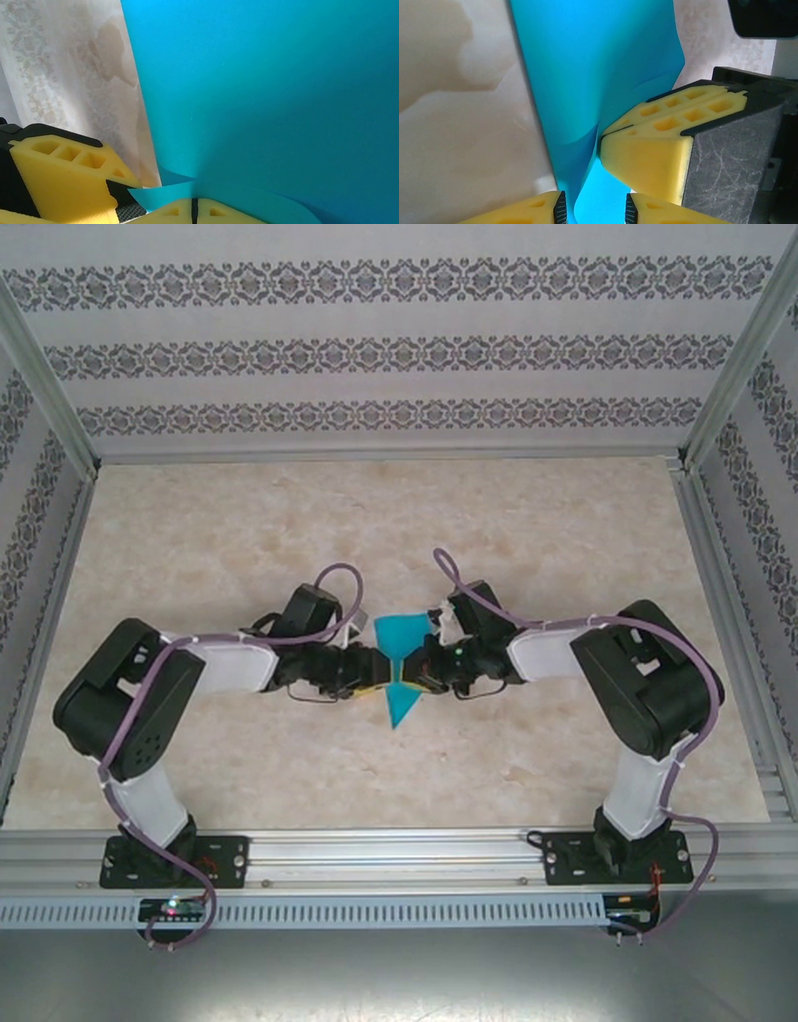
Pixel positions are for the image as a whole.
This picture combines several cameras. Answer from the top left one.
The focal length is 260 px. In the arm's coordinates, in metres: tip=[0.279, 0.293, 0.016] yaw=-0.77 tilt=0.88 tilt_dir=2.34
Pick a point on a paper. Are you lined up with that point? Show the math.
Paper: at (267, 71)
Spot straight below the gripper: (204, 207)
Offset right in the image ≈ 0.021 m
Offset up in the image ≈ 0.055 m
Image right, in the arm's axes = (cos(yaw), sin(yaw)) = (cos(-0.77), sin(-0.77)) = (0.718, -0.696)
Image up, in the arm's axes = (-sin(yaw), cos(yaw)) = (0.696, 0.718)
Move = offset right × image right + offset up × image up = 0.021 × (0.718, -0.696) + 0.055 × (0.696, 0.718) = (0.053, 0.025) m
New position = tip + move = (0.279, 0.293) + (0.053, 0.025) = (0.332, 0.318) m
Length of the move = √(0.053² + 0.025²) = 0.059 m
Lined up (within 0.02 m)? 0.059 ≥ 0.02, so no
